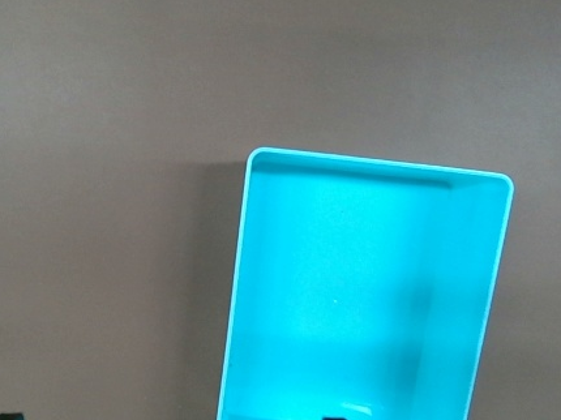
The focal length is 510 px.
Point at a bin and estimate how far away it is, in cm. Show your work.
Position in the image: (377, 167)
Edges: (230, 307), (484, 338)
Size in the image = sqrt((484 - 230)^2 + (338 - 307)^2) = 256 px
Actual size ≈ 25.8 cm
Distance from the camera = focal length * actual size / size in the image = 510 * 25.8 / 256 = 51.4 cm
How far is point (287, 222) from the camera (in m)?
0.563
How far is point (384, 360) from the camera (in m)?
0.582
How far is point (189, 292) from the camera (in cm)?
57.7
